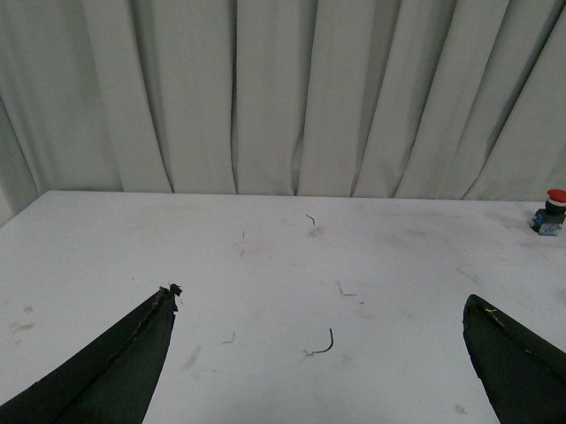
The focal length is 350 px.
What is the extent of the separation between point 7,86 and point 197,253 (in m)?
0.401

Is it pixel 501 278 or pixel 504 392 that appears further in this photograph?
pixel 501 278

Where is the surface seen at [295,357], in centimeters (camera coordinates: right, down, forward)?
(1.4, 15.1, 38.0)

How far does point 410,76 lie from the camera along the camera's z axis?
55.5cm

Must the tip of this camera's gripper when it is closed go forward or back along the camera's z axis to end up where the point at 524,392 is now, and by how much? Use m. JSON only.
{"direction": "back", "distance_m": 0.024}

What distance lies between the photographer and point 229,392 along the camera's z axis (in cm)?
34.0

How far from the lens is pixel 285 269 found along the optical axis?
50.8 cm

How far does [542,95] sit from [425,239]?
304 millimetres

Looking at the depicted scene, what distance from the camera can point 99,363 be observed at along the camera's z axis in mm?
69

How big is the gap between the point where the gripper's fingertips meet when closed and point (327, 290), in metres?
0.384

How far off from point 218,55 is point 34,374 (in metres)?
0.469

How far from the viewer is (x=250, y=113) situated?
1.929 feet

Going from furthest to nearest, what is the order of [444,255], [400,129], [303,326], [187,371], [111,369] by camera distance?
1. [400,129]
2. [444,255]
3. [303,326]
4. [187,371]
5. [111,369]

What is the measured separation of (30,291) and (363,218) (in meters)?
0.515

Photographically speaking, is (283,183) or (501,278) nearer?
(501,278)

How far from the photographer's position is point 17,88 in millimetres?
552

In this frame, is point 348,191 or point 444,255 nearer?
point 444,255

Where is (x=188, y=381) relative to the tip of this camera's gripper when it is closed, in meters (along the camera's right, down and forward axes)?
(-0.103, 0.142, 0.248)

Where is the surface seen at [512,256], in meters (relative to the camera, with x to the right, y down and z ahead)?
(0.364, 0.063, 0.556)

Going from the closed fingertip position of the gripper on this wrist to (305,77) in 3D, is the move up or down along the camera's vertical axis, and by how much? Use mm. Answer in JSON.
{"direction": "up", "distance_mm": 244}

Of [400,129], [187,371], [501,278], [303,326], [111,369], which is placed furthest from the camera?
[400,129]

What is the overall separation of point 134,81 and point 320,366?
49.0 centimetres

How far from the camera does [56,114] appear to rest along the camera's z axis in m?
0.583

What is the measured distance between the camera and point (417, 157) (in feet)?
2.083

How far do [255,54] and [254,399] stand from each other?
0.464m

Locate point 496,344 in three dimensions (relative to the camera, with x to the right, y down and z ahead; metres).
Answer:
(0.052, 0.031, 0.085)

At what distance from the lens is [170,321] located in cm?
9.7
